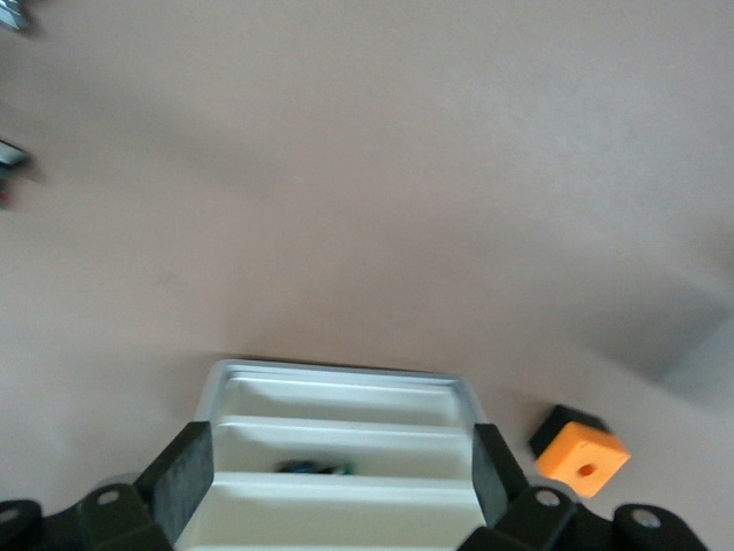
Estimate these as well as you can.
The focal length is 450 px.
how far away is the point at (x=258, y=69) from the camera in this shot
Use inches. 14.8 inches
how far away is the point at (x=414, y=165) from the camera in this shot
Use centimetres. 42.1 centimetres
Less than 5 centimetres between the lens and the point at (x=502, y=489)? no
